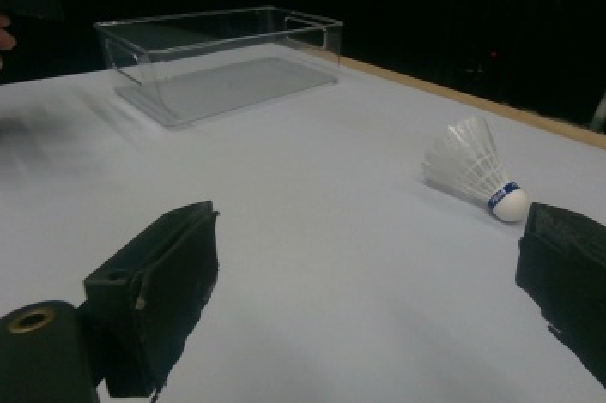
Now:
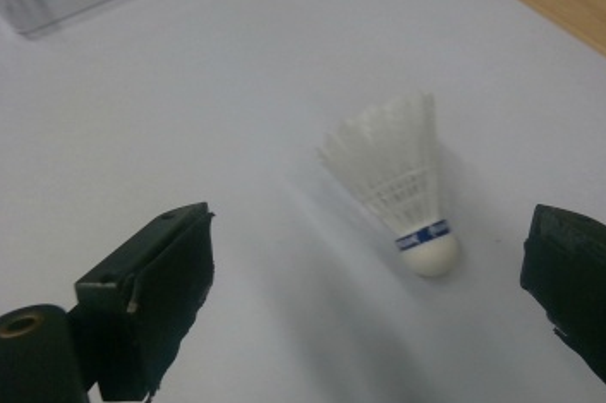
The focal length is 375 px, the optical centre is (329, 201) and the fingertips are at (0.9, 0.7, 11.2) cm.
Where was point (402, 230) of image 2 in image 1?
[489, 194]
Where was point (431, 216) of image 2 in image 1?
[505, 181]
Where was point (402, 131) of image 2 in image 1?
[472, 136]
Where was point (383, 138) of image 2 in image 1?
[462, 142]
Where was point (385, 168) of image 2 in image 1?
[468, 159]
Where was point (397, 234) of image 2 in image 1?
[486, 198]
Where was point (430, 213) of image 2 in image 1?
[503, 179]
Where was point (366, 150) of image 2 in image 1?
[453, 151]
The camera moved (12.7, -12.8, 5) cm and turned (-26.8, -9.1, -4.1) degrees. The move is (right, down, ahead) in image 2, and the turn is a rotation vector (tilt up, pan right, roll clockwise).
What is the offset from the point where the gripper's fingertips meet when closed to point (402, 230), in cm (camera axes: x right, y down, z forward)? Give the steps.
In image 1: (489, 194)
Lens distortion: small
Corrected for the turn = (489, 194) rotated by (26.8, 9.1, 4.1) degrees = (601, 10)
Disparity in y = 10 − 230 = -220 px
Pixels from centre = 10 − 201 = -191 px
Depth = (focal length × move down − pixels from centre × move ahead) / disparity = (375 × (-12.8) − (-191) × 5) / (-220) = (-4800 − (-955)) / (-220) = -3845 / (-220) = 17.5 cm
Right of the camera = (x − centre x) × depth / focal length = (402 − 329) × 17.5 / 375 = 3.4 cm
Down from the camera = (y − centre y) × depth / focal length = (230 − 201) × 17.5 / 375 = 1.4 cm
From the fingertips = (right, down, depth) − fingertips = (3.4, 1.4, 17.5) − (0.9, 0.7, 11.2) = (2.5, 0.7, 6.3) cm
Between the fingers? no
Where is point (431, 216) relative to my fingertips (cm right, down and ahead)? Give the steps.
In image 1: (505, 181)
Lens distortion: small
Corrected for the turn = (505, 181) rotated by (26.8, 9.1, 4.1) degrees = (628, -8)
Disparity in y = -8 − 216 = -224 px
Pixels from centre = -8 − 201 = -209 px
Depth = (focal length × move down − pixels from centre × move ahead) / disparity = (375 × (-12.8) − (-209) × 5) / (-224) = (-4800 − (-1045)) / (-224) = -3755 / (-224) = 16.8 cm
Right of the camera = (x − centre x) × depth / focal length = (431 − 329) × 16.8 / 375 = 4.6 cm
Down from the camera = (y − centre y) × depth / focal length = (216 − 201) × 16.8 / 375 = 0.7 cm
From the fingertips = (right, down, depth) − fingertips = (4.6, 0.7, 16.8) − (0.9, 0.7, 11.2) = (3.7, 0.0, 5.6) cm
Between the fingers? no
